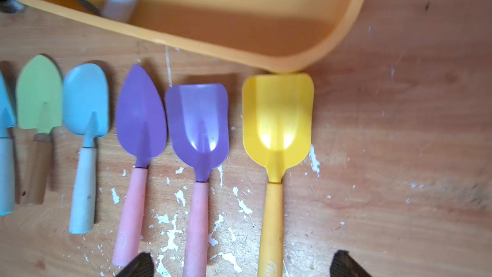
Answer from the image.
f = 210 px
Which direction, left or right from the camera's perspective, does the light blue rounded shovel at pixel (84, 83) travel if someone pushes it directly toward the yellow shovel at pixel (278, 97)?
right
Making a two-panel strip of the purple shovel at pixel (196, 105) and the yellow shovel at pixel (278, 97) arranged as they are in the photo, which panel goes on the right, the purple shovel at pixel (196, 105) or the yellow shovel at pixel (278, 97)?
the yellow shovel
Between the light blue rounded shovel at pixel (84, 83) and the purple shovel at pixel (196, 105), which would max() with key set to pixel x return, the light blue rounded shovel at pixel (84, 83) or the purple shovel at pixel (196, 105)?
the purple shovel
